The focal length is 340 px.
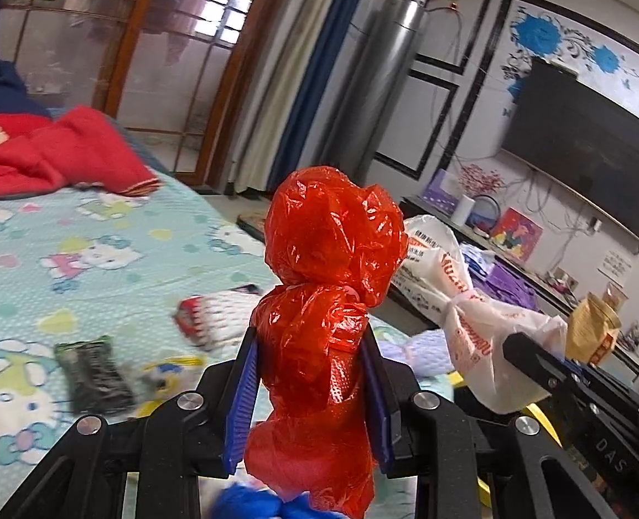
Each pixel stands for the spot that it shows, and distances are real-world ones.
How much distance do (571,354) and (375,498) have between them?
0.947 m

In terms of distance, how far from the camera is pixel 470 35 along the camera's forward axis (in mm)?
2021

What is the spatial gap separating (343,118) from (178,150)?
1.203 metres

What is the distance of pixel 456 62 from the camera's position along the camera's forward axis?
214.0 centimetres

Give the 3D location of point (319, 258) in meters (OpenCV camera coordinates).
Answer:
(0.000, 0.000, 0.113)

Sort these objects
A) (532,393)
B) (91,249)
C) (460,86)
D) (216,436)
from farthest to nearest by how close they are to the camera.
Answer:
(460,86)
(91,249)
(532,393)
(216,436)

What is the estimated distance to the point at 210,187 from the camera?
2253 mm

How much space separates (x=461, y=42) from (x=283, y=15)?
4.501ft

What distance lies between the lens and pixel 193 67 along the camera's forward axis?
67.93 inches

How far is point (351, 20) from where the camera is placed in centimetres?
193.1

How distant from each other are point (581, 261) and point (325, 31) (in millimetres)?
2281

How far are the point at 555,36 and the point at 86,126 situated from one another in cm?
280.8

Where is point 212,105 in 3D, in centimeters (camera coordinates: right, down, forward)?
(-69.4, -101.1, 199.5)

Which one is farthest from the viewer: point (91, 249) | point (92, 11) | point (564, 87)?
point (564, 87)

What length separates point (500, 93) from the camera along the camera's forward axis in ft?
6.573

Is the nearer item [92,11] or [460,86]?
[92,11]

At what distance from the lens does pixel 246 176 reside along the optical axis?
2.159m

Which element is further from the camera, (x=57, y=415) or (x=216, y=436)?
(x=57, y=415)

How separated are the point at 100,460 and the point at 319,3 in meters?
2.297

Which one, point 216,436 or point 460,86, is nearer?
point 216,436

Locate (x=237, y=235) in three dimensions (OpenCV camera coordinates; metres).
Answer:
(-0.126, -0.036, 0.513)

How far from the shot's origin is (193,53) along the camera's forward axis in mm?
1667

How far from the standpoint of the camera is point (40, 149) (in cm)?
37.1
